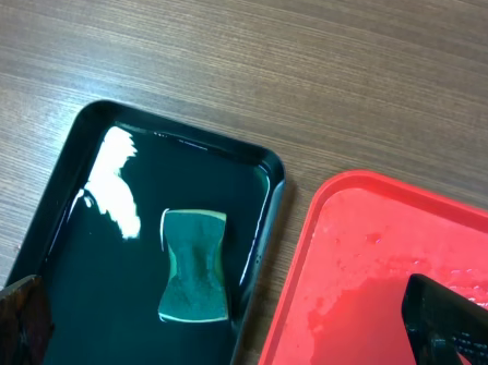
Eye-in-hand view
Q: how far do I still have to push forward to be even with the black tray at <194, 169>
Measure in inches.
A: 8.9 inches.
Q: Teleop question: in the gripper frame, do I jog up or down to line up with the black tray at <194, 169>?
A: Down.
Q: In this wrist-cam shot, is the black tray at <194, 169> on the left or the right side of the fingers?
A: Left.
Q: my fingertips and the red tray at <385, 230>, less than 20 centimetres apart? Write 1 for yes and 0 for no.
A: 0
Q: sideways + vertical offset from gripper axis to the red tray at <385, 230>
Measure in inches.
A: Right: 5.6 inches, down: 4.6 inches.
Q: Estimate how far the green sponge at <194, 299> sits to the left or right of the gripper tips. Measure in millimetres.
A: Left: 25 millimetres.
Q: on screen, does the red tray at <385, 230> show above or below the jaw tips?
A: Above.
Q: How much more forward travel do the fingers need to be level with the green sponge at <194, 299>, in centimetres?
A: 13.5 centimetres.
